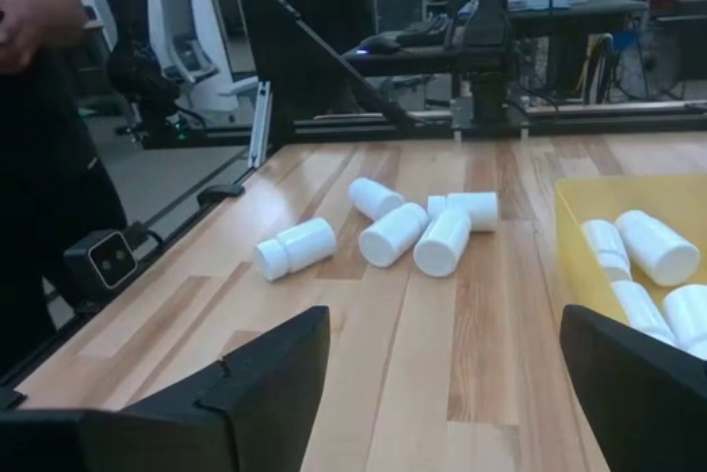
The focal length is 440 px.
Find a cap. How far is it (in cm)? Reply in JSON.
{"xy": [272, 259], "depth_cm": 39.6}
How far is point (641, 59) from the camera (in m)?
2.472
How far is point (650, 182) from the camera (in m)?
0.391
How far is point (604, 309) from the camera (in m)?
0.288
